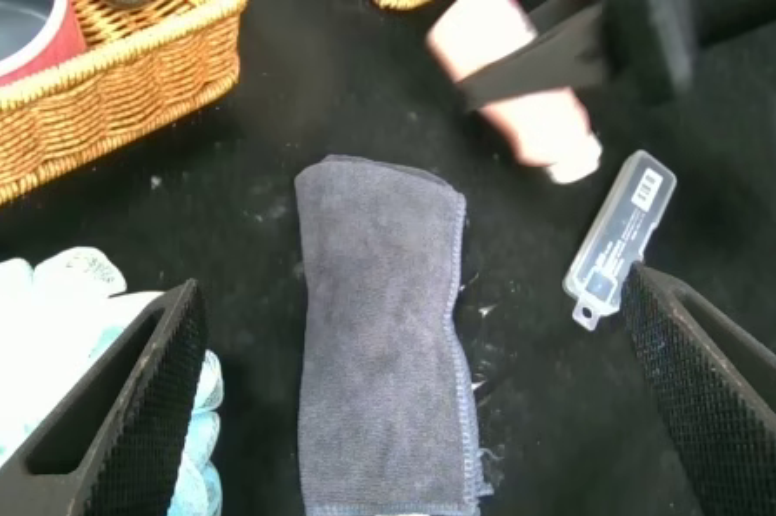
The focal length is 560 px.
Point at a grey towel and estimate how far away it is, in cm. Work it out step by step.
Pixel: (388, 436)
Endpoints: (390, 165), (394, 514)
Span in the image = sqrt((394 - 390)^2 + (514 - 165)^2) = 349 px
Real span ≈ 17.3 cm
Depth = focal length * real span / span in the image = 560 * 17.3 / 349 = 27.8 cm
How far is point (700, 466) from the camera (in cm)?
9.5
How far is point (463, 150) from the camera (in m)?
0.36
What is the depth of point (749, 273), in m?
0.39
